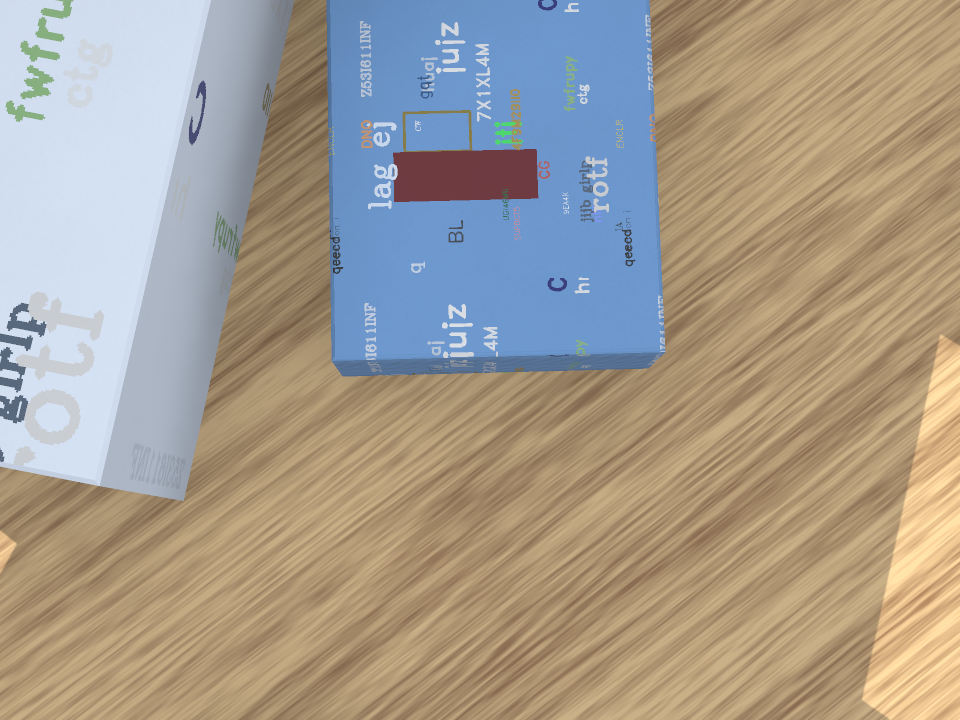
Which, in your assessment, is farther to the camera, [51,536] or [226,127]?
[51,536]

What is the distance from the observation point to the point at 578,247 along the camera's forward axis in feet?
0.93

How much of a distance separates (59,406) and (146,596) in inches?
3.10

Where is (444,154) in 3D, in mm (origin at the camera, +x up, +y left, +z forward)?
(41, 7, 285)

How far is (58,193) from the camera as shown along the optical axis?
0.24 metres

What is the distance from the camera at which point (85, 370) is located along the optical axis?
0.23m

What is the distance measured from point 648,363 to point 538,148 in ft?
0.17

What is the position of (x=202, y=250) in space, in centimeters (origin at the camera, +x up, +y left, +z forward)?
(2.1, 5.3, 27.4)

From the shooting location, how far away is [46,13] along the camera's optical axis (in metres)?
0.24

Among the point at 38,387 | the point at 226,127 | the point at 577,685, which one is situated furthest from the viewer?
the point at 577,685

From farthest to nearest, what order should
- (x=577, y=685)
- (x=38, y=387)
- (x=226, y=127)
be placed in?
(x=577, y=685) > (x=226, y=127) > (x=38, y=387)

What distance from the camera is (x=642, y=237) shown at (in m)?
0.28

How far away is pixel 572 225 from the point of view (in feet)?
0.93

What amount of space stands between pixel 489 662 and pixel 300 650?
1.55 inches

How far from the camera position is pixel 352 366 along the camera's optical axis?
289mm

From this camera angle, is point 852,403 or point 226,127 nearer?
point 226,127

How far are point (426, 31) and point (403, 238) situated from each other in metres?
0.04

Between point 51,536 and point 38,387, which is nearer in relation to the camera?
point 38,387

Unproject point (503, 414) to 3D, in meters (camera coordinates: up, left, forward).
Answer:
(-0.012, -0.005, 0.306)

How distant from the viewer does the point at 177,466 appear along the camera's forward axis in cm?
28.9

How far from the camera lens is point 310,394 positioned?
0.31 m
